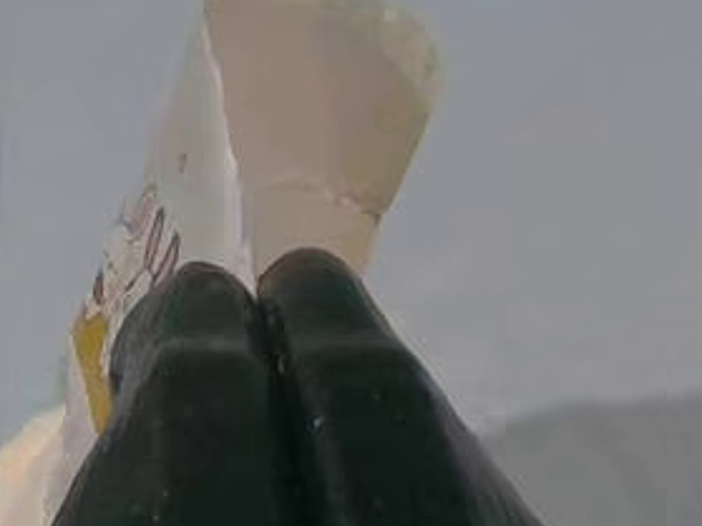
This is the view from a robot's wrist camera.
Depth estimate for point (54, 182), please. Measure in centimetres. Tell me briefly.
Measured from the camera, point (54, 182) is 26.8 centimetres away.
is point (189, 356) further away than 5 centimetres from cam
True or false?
True.
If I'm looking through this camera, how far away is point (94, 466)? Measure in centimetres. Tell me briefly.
From the viewpoint of this photo, point (94, 466) is 6.6 centimetres away.
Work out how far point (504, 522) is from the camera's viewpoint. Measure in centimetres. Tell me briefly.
The estimated depth of point (504, 522) from the camera is 6.6 centimetres.
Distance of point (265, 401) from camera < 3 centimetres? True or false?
False.
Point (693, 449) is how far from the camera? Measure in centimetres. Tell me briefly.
Point (693, 449) is at a depth of 16.4 centimetres.
